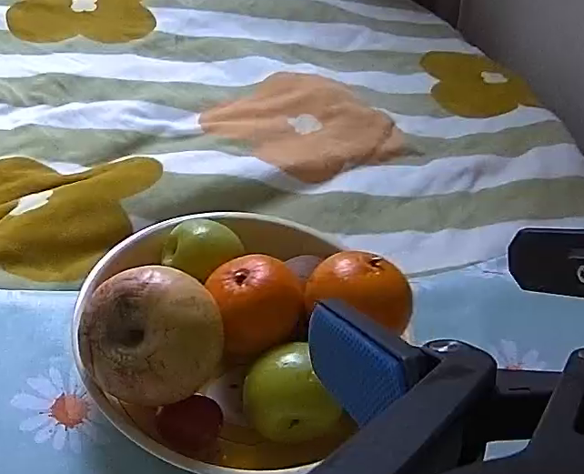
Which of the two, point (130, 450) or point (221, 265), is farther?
point (221, 265)

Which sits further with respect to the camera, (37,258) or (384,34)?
(384,34)

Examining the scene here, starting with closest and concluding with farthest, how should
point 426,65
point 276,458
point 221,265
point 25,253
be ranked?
1. point 276,458
2. point 221,265
3. point 25,253
4. point 426,65

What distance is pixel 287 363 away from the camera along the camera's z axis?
345 mm

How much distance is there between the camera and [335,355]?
13.9 centimetres

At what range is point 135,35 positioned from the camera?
1059 mm

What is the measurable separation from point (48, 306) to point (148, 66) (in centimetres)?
67.6

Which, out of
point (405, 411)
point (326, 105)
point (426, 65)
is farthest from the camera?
point (426, 65)

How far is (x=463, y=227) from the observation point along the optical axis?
32.69 inches

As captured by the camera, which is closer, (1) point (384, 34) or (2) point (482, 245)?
(2) point (482, 245)

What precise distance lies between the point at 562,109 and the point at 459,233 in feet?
1.985

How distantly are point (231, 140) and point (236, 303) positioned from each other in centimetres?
55.9

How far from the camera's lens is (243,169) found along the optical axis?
82.2 cm

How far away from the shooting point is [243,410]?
14.28 inches

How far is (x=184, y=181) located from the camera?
779 millimetres

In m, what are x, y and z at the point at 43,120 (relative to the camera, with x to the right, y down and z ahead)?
(-0.335, -0.157, 0.865)

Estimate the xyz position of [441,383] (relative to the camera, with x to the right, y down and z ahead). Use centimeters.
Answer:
(2.3, 2.2, 9.9)

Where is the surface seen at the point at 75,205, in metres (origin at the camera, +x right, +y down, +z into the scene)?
(-0.236, -0.033, 0.716)

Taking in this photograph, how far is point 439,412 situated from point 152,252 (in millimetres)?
353

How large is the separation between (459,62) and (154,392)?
104.0 cm

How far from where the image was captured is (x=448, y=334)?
45.9cm

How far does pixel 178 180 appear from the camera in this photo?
0.776 meters

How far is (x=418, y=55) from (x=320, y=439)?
0.992 meters
